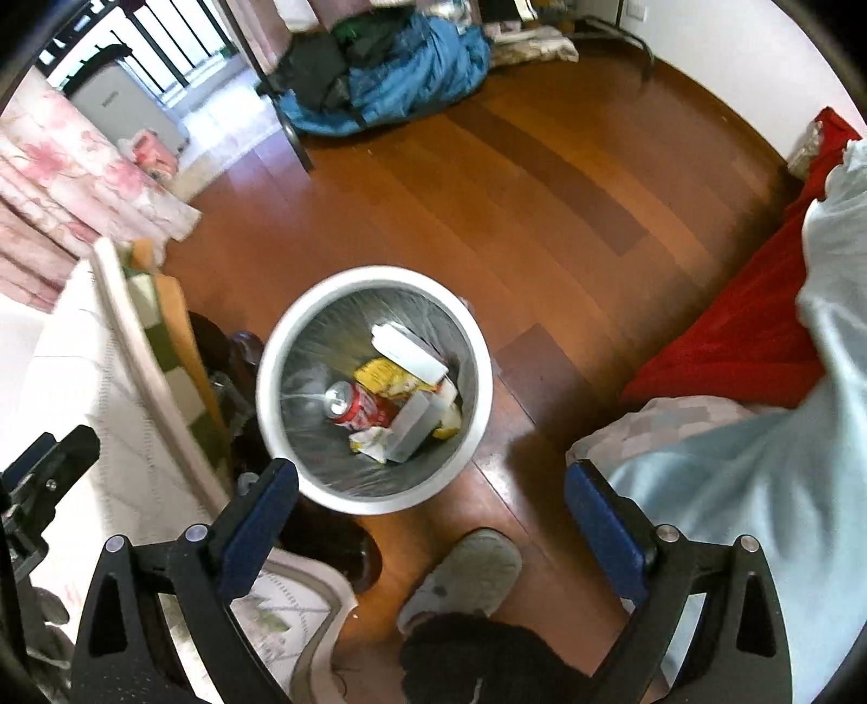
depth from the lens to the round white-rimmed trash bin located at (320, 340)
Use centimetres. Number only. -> 40.3
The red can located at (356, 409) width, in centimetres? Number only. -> 5.7
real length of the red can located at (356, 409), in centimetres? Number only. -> 9.8
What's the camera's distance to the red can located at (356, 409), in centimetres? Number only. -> 43.2
